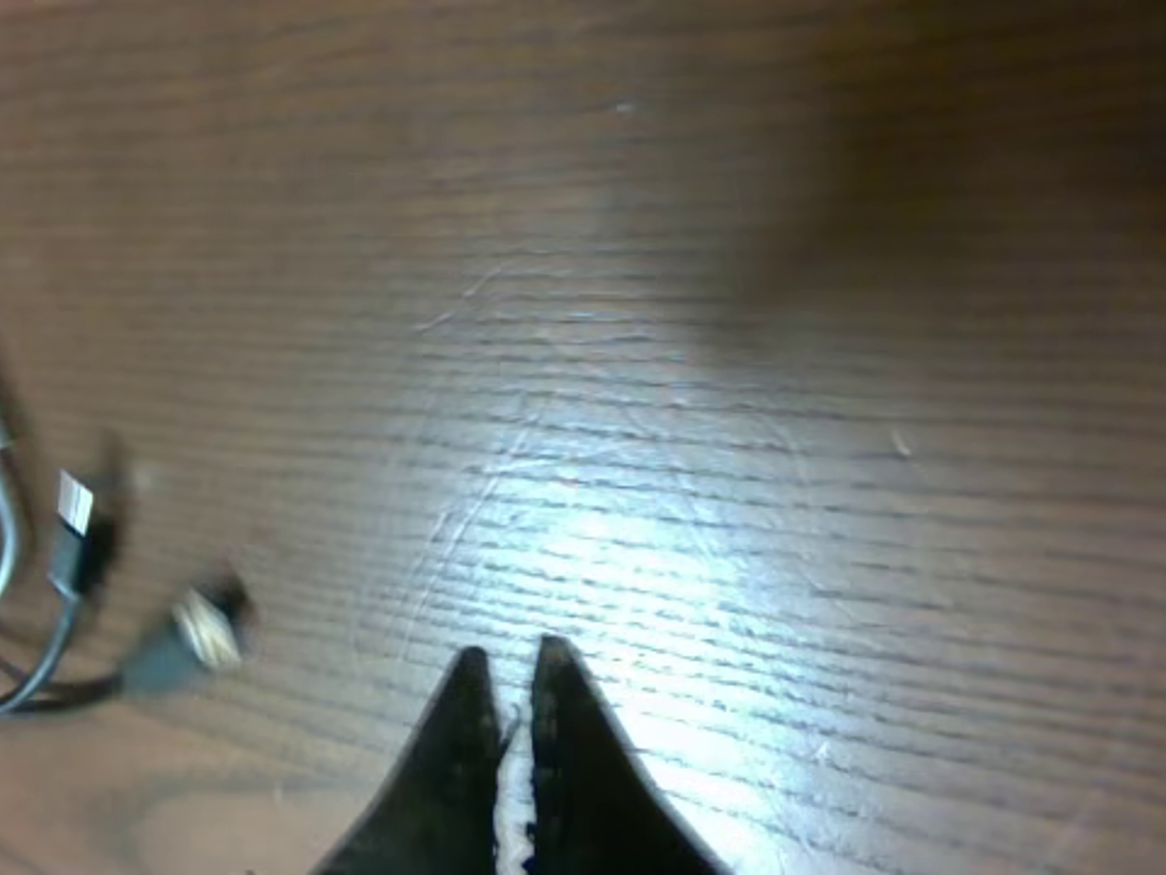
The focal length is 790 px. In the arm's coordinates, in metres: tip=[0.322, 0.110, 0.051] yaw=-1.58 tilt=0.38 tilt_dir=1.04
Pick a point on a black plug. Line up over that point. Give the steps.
Black plug: pixel (195, 647)
Spot straight below the gripper: (600, 544)
Gap right in the picture ≈ -0.103 m
Gap up in the picture ≈ -0.043 m
Picture right, in the arm's axes = (cos(yaw), sin(yaw)) = (cos(-1.58), sin(-1.58)) = (-0.009, -1.000)
Picture up, in the arm's axes = (-sin(yaw), cos(yaw)) = (1.000, -0.009)
Move = gap right × picture right + gap up × picture up = -0.103 × (-0.009, -1.000) + (-0.043) × (1.000, -0.009) = (-0.042, 0.103) m
Goal = tip + move = (0.322, 0.110) + (-0.042, 0.103) = (0.280, 0.213) m
Distance to move = √((-0.042)² + 0.103²) = 0.111 m
Already lined up (within 0.02 m)? 0.111 ≥ 0.02, so no
